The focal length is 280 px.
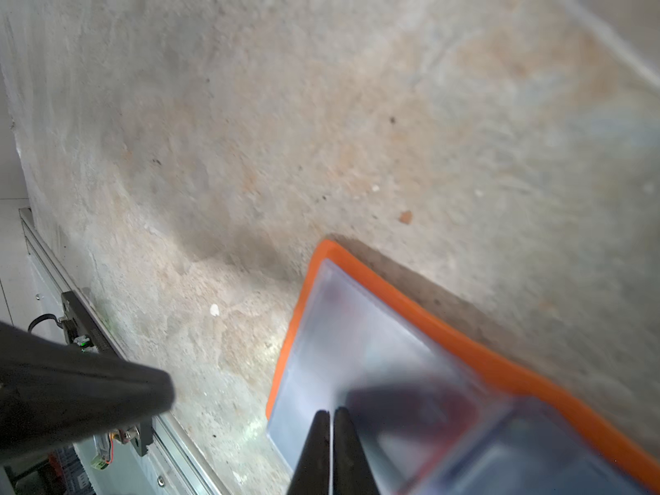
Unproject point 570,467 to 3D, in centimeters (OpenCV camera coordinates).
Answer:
(5.7, 4.8, 6.3)

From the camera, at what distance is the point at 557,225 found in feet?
0.20

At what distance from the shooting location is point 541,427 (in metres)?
0.07

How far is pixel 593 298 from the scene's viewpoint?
6.0cm

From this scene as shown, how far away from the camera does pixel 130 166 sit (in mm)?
179

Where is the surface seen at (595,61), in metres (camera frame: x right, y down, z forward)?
(0.050, -0.033, 0.055)

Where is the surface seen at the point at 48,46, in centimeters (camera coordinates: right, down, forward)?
(-21.6, -14.4, 22.2)

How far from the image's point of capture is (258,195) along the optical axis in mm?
115

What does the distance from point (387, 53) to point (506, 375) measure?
0.09 metres

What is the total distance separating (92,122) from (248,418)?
0.718 ft

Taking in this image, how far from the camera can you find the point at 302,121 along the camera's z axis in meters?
0.10

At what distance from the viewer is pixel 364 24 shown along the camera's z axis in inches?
3.11

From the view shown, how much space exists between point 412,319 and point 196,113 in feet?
0.41

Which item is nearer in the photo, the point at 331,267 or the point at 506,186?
the point at 506,186

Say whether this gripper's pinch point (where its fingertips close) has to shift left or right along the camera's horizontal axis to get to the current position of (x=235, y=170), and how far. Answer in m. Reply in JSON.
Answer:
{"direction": "left", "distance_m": 0.039}

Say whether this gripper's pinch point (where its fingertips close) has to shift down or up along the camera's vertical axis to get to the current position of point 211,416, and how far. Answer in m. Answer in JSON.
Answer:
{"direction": "down", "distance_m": 0.049}

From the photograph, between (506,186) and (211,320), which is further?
(211,320)

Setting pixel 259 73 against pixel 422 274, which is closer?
pixel 422 274

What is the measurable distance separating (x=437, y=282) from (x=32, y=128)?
1.387 feet

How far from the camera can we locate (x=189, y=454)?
21.0cm

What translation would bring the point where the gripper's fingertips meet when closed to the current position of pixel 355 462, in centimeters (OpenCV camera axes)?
(0.8, -0.9, -2.8)

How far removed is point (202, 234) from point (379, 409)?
4.53 inches

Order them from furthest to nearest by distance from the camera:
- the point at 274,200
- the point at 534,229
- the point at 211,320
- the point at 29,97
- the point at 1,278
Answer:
1. the point at 1,278
2. the point at 29,97
3. the point at 211,320
4. the point at 274,200
5. the point at 534,229

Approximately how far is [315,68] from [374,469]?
5.07 inches

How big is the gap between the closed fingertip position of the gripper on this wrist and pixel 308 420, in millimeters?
31

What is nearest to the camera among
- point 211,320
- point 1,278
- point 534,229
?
point 534,229

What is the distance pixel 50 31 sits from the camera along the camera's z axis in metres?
0.21
